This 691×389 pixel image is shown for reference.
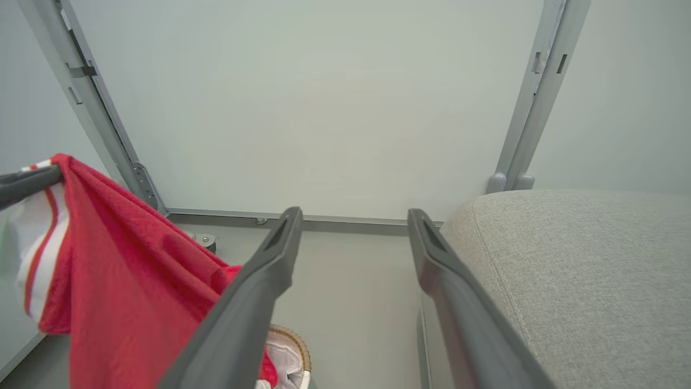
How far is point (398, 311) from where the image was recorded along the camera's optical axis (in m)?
0.589

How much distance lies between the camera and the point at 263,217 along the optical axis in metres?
0.791

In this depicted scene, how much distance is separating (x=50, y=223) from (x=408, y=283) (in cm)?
63.5

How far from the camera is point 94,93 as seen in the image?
0.597 m

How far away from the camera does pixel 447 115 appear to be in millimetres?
573

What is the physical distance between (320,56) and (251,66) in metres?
0.152

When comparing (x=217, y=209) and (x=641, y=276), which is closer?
(x=641, y=276)

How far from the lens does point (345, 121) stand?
1.980 feet

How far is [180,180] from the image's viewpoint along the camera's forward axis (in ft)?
2.445

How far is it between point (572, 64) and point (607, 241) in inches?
16.12

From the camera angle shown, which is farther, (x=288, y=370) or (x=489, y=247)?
(x=288, y=370)

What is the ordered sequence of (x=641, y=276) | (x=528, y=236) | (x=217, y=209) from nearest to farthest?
(x=641, y=276), (x=528, y=236), (x=217, y=209)

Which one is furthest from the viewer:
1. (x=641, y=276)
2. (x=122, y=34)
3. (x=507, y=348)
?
(x=122, y=34)

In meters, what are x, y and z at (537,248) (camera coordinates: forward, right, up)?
(0.278, 0.206, -0.059)

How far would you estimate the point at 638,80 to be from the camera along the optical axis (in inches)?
19.12

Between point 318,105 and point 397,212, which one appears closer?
point 318,105

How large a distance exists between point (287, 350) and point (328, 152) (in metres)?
0.425

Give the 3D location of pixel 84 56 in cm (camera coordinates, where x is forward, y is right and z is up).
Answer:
(56.0, -58.8, 31.0)

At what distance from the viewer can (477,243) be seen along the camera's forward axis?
32.2 cm

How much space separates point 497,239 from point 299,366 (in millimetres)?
324

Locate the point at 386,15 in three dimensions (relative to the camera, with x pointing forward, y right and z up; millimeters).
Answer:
(485, 77, 332)

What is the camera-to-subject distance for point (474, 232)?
1.113 feet

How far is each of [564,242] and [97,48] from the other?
0.922 m
